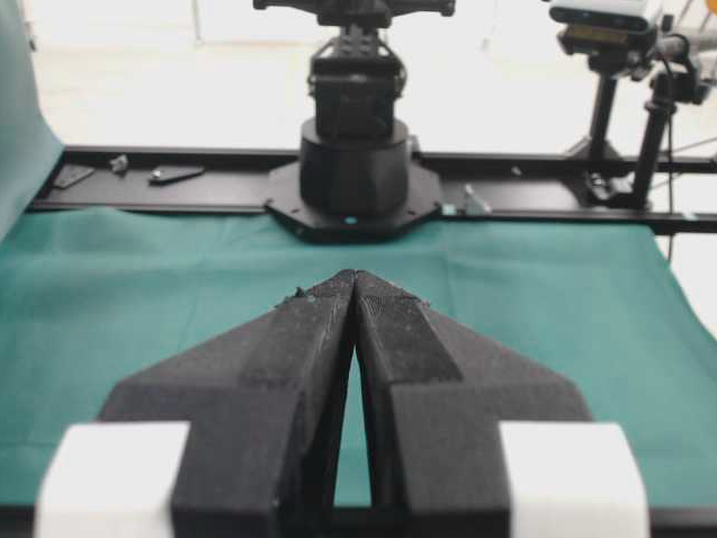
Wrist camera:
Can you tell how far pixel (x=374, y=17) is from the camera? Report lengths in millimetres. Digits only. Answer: 557
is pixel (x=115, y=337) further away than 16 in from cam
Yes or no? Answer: yes
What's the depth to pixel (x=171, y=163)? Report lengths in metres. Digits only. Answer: 0.778
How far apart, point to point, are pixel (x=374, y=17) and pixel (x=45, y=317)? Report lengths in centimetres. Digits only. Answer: 34.1
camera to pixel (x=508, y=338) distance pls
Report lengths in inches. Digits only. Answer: 21.9
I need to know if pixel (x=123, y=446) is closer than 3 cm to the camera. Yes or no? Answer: no
